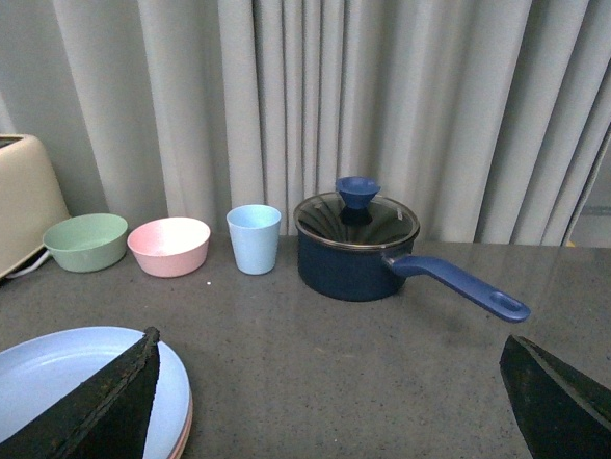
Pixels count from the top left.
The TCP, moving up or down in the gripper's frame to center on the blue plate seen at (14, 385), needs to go 24.3 centimeters down.
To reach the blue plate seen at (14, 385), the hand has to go left.
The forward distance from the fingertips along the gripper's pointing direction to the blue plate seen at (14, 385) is 20.8 centimeters.
